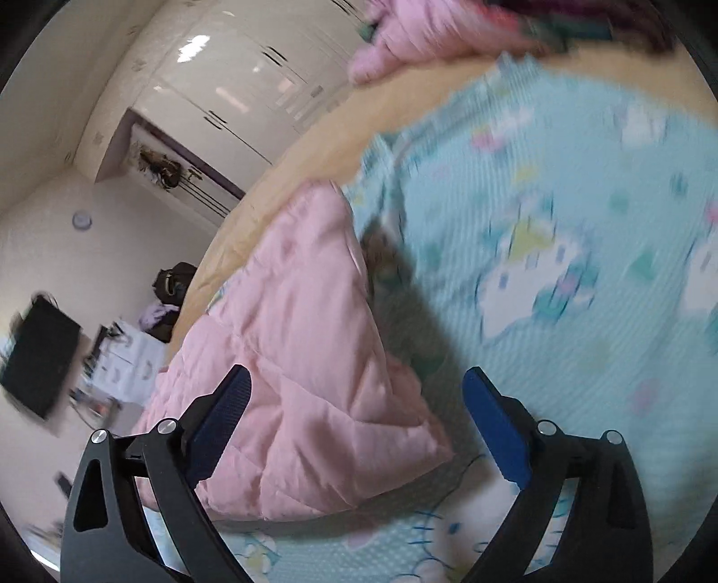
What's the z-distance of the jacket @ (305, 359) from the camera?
144 mm
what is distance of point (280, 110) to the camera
1997 mm
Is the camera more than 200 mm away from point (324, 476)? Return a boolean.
False
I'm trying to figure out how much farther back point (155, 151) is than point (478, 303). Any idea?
1871 mm
